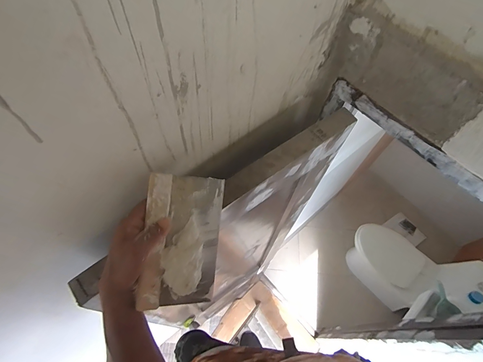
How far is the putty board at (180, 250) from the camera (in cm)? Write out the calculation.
Opposite edges: (186, 176), (172, 305)
True size ≈ 19.3 cm
Apparent size = √((186 − 172)² + (305 − 176)²) = 130 px
Focal length ≈ 290 px
Distance = focal length × true size / apparent size = 290 × 19.3 / 130 = 43.1 cm
